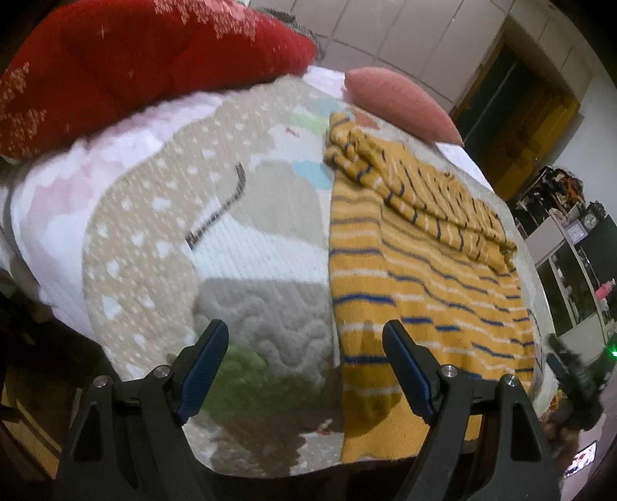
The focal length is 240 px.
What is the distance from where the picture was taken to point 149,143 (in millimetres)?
228

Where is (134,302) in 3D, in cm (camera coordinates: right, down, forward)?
(-11.9, 3.1, 13.3)

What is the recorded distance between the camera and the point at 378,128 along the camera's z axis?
511 mm

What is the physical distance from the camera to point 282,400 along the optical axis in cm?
13.9

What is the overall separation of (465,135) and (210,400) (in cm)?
367.7

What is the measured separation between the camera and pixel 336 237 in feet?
0.664

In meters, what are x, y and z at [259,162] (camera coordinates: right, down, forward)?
(-0.052, -0.109, 0.252)

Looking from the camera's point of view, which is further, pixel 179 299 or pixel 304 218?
pixel 304 218

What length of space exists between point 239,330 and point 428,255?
214mm

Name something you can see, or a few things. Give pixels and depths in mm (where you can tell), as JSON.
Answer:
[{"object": "pink pillow", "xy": [401, 104], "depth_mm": 542}, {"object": "yellow striped sweater", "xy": [417, 285], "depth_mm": 195}, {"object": "red quilt", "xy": [135, 66]}, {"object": "patchwork bedspread", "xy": [162, 239], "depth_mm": 153}]

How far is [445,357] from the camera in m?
0.166

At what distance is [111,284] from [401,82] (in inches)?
31.84

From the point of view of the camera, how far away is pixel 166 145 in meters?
0.213

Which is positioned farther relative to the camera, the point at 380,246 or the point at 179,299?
the point at 380,246

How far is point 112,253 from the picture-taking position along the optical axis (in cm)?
13.5

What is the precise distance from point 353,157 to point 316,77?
814mm

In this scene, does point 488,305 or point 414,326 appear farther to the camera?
point 488,305

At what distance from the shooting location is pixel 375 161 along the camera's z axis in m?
0.273
